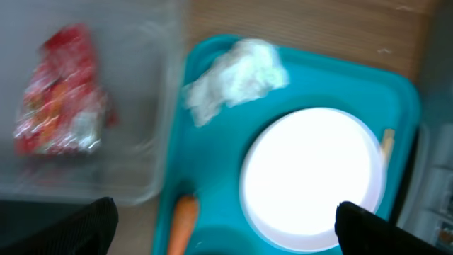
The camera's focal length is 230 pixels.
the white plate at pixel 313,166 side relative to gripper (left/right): Right
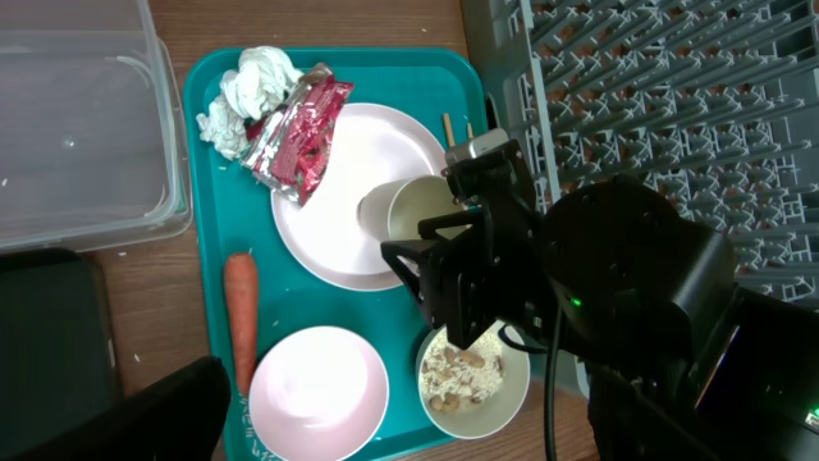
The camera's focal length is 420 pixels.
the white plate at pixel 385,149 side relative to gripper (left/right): Left
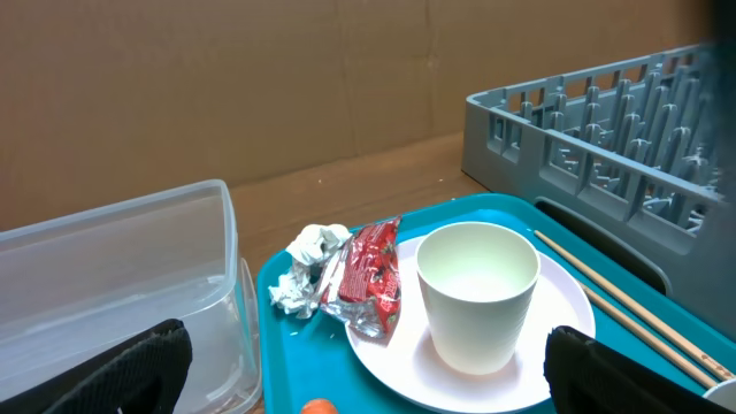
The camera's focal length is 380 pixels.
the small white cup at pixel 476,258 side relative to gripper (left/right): Right
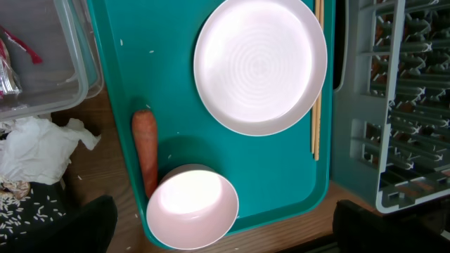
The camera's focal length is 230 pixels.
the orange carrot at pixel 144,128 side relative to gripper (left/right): Left
